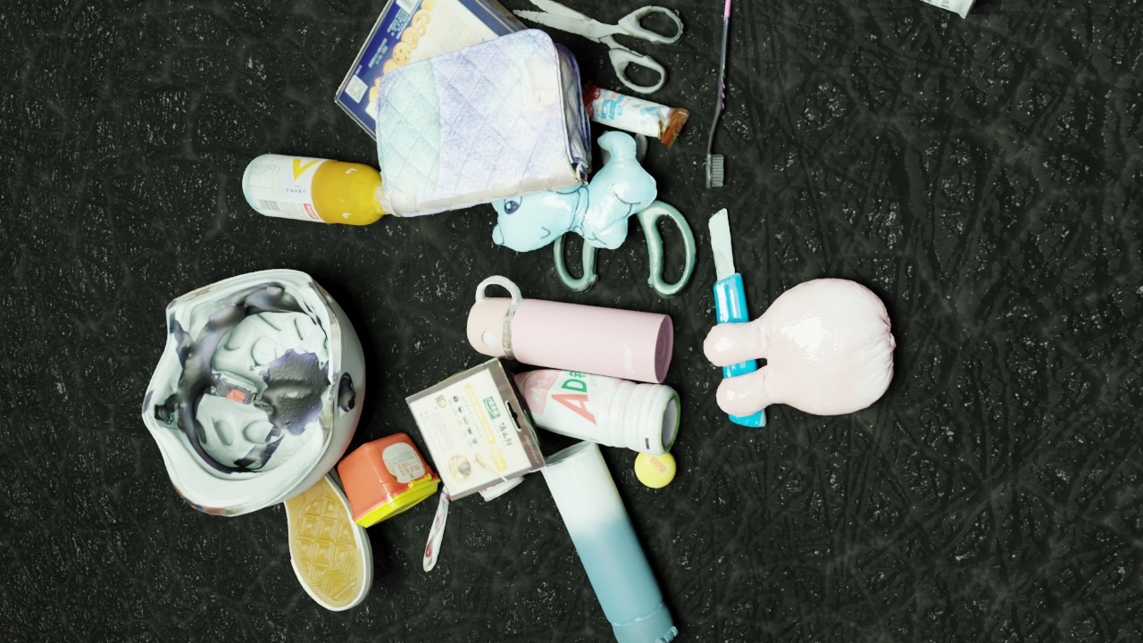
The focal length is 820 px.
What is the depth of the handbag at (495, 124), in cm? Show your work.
Endpoints: (376, 143), (582, 101)
True size ≈ 18.9 cm
Size in pixels = √((582 − 376)² + (143 − 101)²) = 210 px
Depth = focal length × true size / size in pixels = 820 × 18.9 / 210 = 73.8 cm
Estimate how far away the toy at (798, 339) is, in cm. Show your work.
Endpoints: (703, 346), (895, 346)
True size ≈ 16.9 cm
Size in pixels = 895 − 703 = 192 px
Depth = focal length × true size / size in pixels = 820 × 16.9 / 192 = 72.2 cm
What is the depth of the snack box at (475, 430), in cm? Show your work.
Endpoints: (453, 375), (500, 482)
True size ≈ 11.4 cm
Size in pixels = √((500 − 453)² + (482 − 375)²) = 117 px
Depth = focal length × true size / size in pixels = 820 × 11.4 / 117 = 79.9 cm
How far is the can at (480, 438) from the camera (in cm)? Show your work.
Endpoints: (454, 375), (496, 485)
True size ≈ 12.5 cm
Size in pixels = √((496 − 454)² + (485 − 375)²) = 118 px
Depth = focal length × true size / size in pixels = 820 × 12.5 / 118 = 86.9 cm
